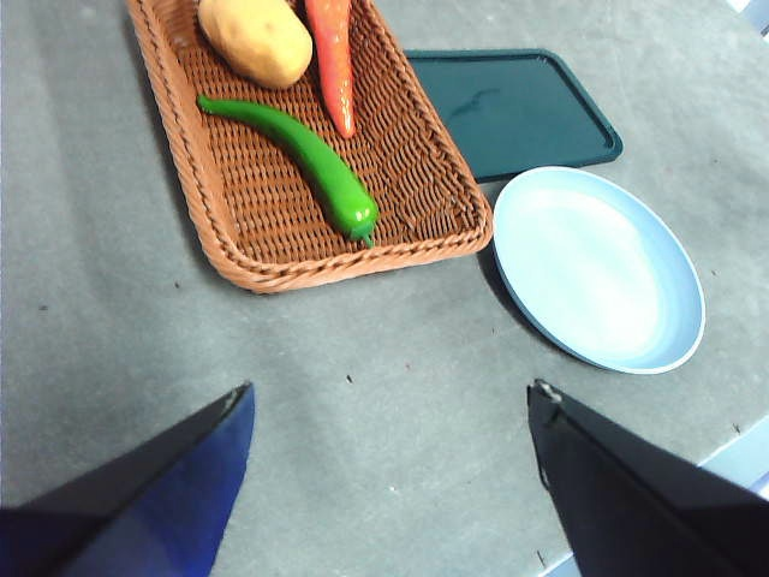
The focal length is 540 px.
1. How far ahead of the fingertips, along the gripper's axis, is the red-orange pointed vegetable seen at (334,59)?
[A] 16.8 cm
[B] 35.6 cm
[B]
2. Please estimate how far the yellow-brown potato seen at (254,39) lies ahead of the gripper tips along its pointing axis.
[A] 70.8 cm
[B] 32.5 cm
[B]
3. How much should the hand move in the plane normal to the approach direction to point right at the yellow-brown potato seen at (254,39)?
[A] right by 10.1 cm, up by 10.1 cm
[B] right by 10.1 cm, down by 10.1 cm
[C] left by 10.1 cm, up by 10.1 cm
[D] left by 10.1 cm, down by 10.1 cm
[C]
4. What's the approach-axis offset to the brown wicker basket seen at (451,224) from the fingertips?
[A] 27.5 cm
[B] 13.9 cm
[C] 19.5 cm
[A]
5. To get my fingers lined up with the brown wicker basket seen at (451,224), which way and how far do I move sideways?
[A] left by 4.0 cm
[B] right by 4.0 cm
[B]
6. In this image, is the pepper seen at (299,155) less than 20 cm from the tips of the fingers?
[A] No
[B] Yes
[A]
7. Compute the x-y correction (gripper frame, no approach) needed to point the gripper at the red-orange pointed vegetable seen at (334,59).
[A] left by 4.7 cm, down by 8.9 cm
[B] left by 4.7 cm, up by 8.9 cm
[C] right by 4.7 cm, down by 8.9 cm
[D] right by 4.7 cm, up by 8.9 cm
[B]
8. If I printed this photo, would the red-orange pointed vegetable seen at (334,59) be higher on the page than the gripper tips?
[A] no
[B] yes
[B]
